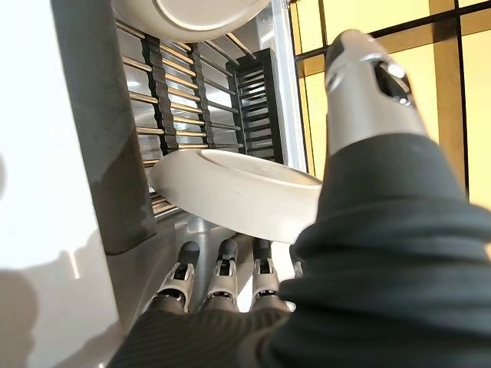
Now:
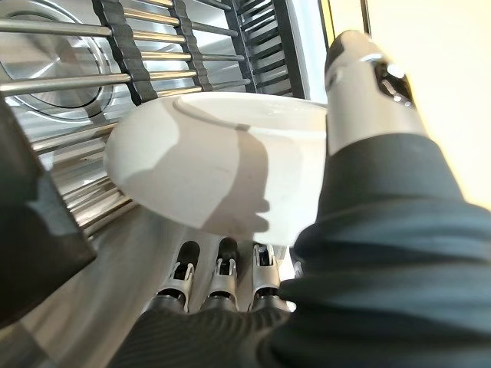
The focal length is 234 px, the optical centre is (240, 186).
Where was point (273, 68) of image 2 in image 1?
[261, 139]
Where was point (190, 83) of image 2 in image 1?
[200, 141]
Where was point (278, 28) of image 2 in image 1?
[268, 113]
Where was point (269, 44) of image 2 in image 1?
[260, 123]
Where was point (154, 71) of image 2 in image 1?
[179, 130]
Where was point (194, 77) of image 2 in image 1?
[203, 137]
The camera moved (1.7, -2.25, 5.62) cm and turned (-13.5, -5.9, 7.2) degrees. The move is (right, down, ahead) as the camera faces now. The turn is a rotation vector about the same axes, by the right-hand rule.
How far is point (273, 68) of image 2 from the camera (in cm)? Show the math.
In image 1: (261, 139)
Lens distortion: small
Corrected for the turn = (261, 139) rotated by (13.5, 5.9, -7.2) degrees = (278, 72)
Parallax in x = 278 − 273 = 5 px, too small to triangulate
Estimated depth ≈ 31.0 cm
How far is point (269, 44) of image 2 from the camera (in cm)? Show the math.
In image 1: (260, 123)
Lens distortion: small
Corrected for the turn = (260, 123) rotated by (13.5, 5.9, -7.2) degrees = (275, 53)
Parallax in y = 53 − 44 = 9 px, too small to triangulate
Estimated depth ≈ 30.2 cm
